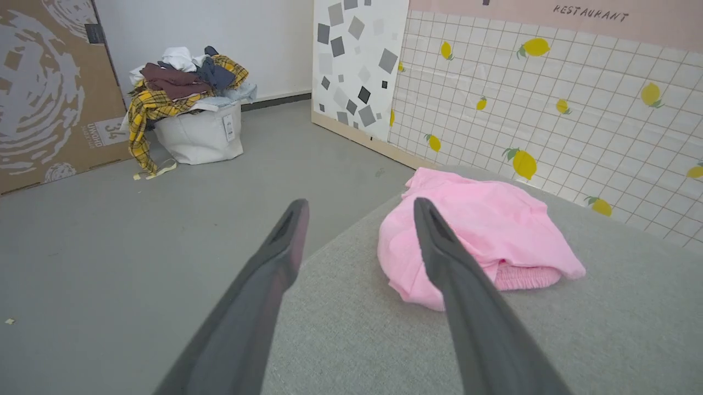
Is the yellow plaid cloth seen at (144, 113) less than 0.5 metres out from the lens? No.
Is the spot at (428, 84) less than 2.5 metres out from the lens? Yes.
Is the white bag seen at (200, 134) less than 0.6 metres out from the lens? No.
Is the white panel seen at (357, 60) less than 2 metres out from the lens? Yes.
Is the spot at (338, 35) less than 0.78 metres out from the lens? No.
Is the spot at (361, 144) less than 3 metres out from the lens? Yes.
